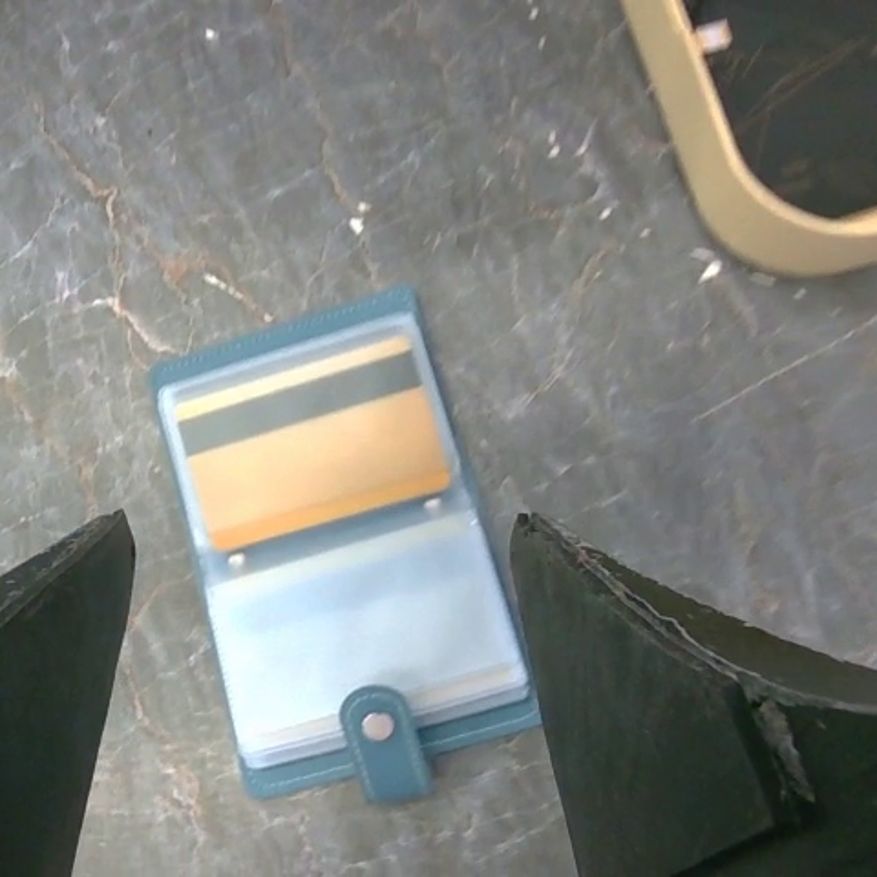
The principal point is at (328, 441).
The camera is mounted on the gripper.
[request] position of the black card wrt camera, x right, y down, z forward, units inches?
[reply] (6.9, -4.6, 10.2)
